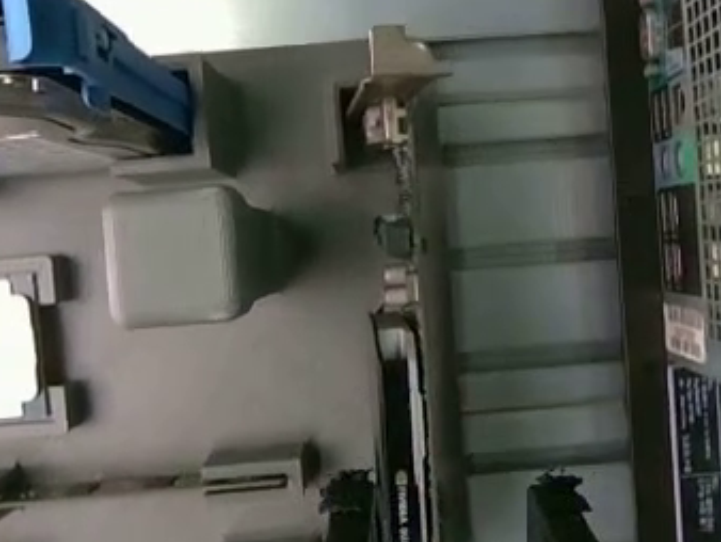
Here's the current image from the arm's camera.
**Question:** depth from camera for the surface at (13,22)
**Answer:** 16 centimeters.

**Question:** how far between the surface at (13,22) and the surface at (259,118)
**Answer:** 16 centimeters.

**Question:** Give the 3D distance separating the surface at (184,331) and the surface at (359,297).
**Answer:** 7 centimeters.

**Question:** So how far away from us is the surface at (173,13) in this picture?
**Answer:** 32 centimeters.

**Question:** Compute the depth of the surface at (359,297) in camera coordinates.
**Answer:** 32 centimeters.

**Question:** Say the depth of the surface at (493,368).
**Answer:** 32 centimeters.

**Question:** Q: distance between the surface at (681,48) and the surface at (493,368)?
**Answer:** 13 centimeters.

